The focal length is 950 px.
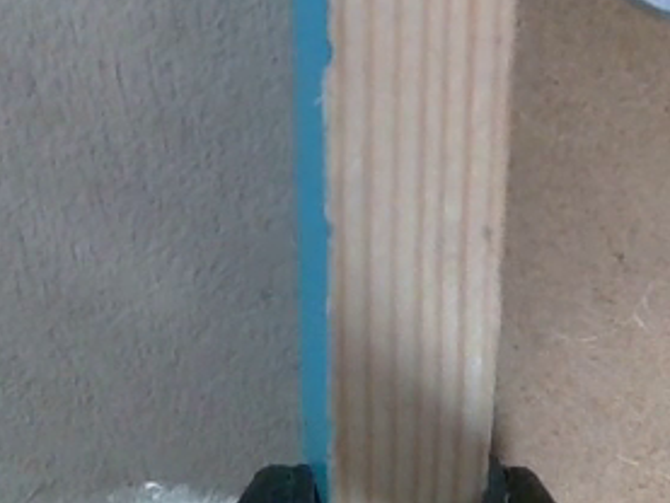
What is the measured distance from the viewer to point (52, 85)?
0.09 metres

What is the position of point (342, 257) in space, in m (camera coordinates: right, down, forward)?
(0.001, 0.000, 0.075)

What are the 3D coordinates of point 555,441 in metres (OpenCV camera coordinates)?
(0.023, 0.020, 0.099)

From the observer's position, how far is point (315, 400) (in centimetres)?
8.6

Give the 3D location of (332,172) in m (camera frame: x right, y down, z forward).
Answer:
(0.000, -0.006, 0.073)

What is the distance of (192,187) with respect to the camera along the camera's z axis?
0.297 feet

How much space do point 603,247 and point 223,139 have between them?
0.04 m

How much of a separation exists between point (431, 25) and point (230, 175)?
0.03 meters

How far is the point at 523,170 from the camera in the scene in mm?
88

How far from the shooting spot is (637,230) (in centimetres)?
9.1

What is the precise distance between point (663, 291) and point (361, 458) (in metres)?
0.04

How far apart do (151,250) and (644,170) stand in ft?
0.16

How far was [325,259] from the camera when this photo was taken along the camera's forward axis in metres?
0.08

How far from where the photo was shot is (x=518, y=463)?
99 millimetres

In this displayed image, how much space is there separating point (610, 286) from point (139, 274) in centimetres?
4.6

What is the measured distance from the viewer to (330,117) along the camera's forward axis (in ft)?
0.23

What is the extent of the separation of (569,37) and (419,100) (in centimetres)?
2.2

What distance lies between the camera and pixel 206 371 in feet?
0.32
